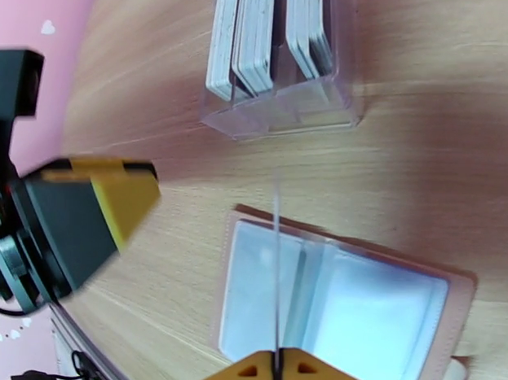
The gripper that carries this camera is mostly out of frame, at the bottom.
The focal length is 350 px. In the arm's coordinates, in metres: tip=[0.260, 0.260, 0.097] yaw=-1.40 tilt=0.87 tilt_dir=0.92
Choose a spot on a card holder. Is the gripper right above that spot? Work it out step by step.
Card holder: pixel (379, 314)
Where the gripper would land: (388, 309)
Offset right in the picture ~ -0.006 m
Offset up in the picture ~ -0.003 m
Picture right, in the arm's axes = (cos(yaw), sin(yaw)) = (cos(-1.40), sin(-1.40)) = (0.170, -0.985)
Picture up, in the arm's axes = (-sin(yaw), cos(yaw)) = (0.985, 0.170)
Move = offset right * picture right + offset up * picture up = -0.006 * (0.170, -0.985) + (-0.003) * (0.985, 0.170) = (-0.004, 0.005) m
Goal = tip + move = (0.260, 0.260) + (-0.004, 0.005) = (0.256, 0.265) m
Distance to move = sqrt((-0.004)**2 + 0.005**2) = 0.006 m
Lined up (within 0.02 m)? 0.006 < 0.02, so yes
